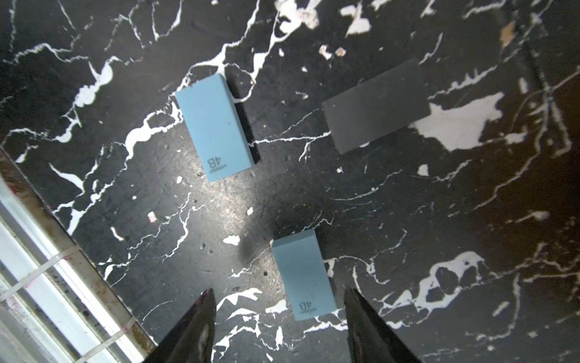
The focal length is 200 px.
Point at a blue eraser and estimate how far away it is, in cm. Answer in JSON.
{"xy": [206, 100], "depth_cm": 9.7}
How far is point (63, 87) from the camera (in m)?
0.111
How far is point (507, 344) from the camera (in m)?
0.120
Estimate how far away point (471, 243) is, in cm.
11.1
